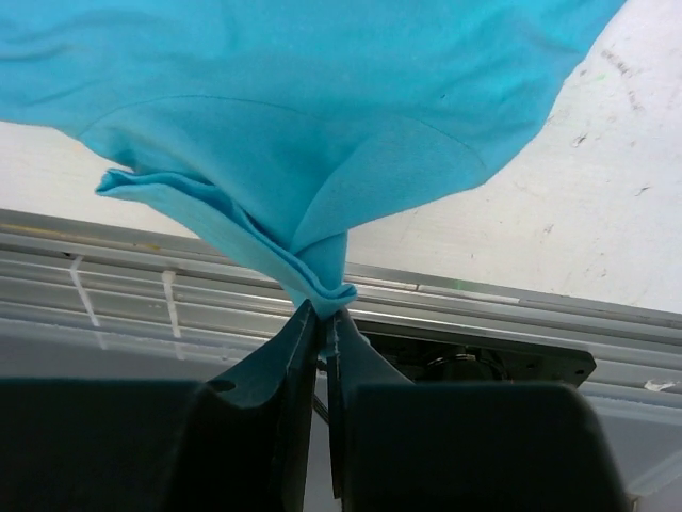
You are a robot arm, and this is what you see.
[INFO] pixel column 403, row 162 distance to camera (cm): 20.3
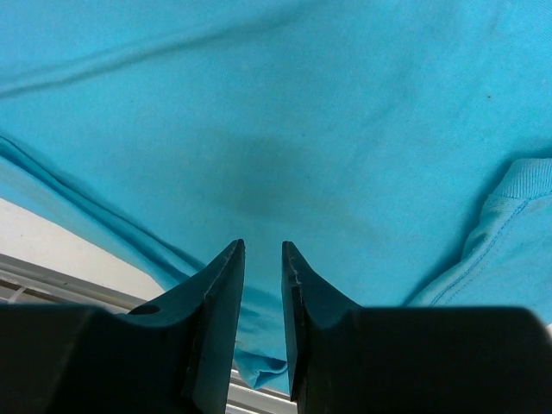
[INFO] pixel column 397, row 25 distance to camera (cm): 13.5
